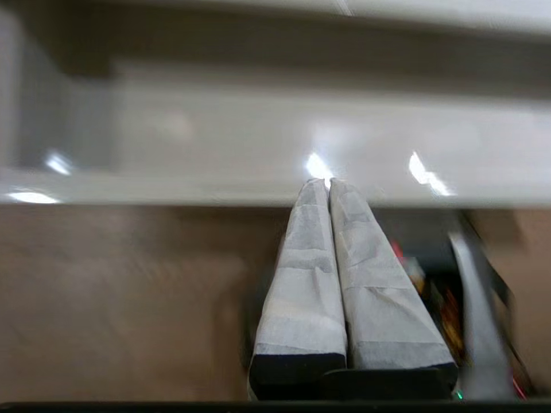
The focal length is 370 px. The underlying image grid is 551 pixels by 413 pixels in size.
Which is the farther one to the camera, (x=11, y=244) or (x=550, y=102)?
(x=11, y=244)

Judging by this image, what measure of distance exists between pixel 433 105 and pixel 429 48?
9.5 centimetres

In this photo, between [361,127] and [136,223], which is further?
[136,223]

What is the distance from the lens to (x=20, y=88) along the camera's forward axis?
38.1 centimetres

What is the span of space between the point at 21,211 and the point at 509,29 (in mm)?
965

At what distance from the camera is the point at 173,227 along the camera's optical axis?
2.952ft

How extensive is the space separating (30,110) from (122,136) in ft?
0.425

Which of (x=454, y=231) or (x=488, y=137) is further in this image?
(x=454, y=231)

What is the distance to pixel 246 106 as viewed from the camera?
552 mm

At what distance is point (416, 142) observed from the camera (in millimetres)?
591

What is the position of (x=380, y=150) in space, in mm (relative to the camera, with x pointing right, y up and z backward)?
(165, 88, -581)

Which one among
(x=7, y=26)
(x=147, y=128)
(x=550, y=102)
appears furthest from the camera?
(x=550, y=102)

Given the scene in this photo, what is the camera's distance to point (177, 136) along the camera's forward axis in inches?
21.05

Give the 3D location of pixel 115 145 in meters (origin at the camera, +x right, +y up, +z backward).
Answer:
(-0.220, 0.083, -0.520)

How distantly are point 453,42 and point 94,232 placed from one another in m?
0.832

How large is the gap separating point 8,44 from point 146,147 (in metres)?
0.194

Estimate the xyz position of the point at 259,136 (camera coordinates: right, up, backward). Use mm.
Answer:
(-23, 104, -554)

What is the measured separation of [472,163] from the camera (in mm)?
604

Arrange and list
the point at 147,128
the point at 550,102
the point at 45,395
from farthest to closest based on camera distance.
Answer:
1. the point at 45,395
2. the point at 550,102
3. the point at 147,128

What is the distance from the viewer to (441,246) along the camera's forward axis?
739 millimetres

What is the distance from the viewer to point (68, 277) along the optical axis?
2.834 feet

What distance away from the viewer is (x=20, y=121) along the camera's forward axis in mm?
381

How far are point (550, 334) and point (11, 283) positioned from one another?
1.409m
